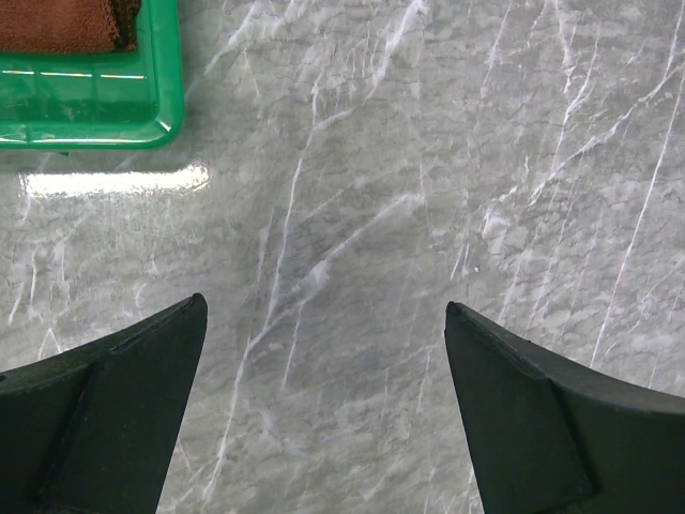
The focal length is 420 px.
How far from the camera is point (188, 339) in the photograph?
13.4 cm

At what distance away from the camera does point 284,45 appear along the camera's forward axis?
25.7 cm

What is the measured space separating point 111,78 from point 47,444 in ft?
0.719

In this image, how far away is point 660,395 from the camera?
7.5 cm

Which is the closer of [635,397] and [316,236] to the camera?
[635,397]

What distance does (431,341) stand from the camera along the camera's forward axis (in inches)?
12.16

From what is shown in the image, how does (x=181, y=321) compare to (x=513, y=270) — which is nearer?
(x=181, y=321)

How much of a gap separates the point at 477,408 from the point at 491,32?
28.2cm

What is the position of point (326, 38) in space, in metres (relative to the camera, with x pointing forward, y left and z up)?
(0.264, 0.009, 0.140)

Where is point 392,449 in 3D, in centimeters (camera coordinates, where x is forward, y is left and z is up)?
(30.9, -3.8, -14.1)

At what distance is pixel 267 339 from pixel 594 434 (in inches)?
9.06

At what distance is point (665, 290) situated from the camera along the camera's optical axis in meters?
0.373

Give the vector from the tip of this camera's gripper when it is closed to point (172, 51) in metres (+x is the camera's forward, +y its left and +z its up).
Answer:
(0.035, 0.069, 0.110)

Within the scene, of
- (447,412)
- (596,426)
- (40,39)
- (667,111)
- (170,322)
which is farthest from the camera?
(667,111)

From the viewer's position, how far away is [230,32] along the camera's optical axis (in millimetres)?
247

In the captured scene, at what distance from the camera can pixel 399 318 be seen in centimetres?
30.0

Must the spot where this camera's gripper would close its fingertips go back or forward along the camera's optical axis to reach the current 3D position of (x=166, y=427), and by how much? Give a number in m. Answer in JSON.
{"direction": "back", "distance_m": 0.032}

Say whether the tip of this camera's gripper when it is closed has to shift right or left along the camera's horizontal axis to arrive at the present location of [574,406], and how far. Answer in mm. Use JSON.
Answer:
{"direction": "right", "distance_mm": 44}

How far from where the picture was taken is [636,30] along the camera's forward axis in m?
0.333

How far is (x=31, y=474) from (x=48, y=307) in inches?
8.01

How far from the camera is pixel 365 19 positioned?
270 mm

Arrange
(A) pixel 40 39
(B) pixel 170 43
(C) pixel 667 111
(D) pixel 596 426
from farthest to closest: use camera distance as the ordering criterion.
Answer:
(C) pixel 667 111, (A) pixel 40 39, (B) pixel 170 43, (D) pixel 596 426

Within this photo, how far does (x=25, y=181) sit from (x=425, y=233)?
24.4 centimetres

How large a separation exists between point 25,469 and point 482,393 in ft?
0.323

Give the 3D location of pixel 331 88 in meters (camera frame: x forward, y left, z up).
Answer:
(0.268, 0.006, 0.110)

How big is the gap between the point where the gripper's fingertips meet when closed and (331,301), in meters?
0.135

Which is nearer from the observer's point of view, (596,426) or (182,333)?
(596,426)
